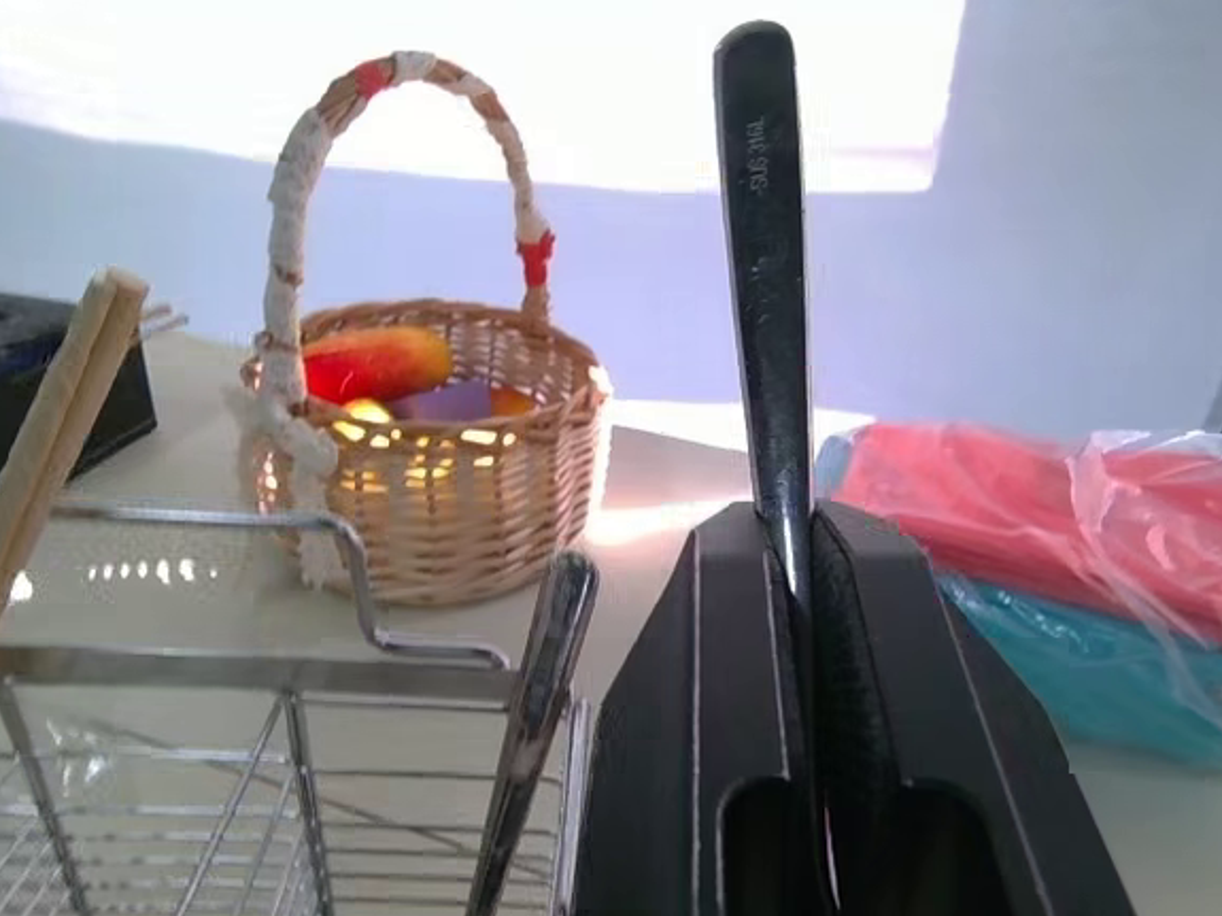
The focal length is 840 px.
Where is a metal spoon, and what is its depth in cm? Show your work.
Position in the image: (761, 279)
Edges: (752, 22), (782, 563)
Apparent size = √((782 - 752)² + (563 - 22)²) = 542 px
Real size ≈ 6.1 cm
Distance from the camera = focal length · real size / apparent size = 840 · 6.1 / 542 = 9.5 cm
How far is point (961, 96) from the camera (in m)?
0.719
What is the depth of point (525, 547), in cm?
44.8
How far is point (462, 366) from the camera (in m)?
0.564
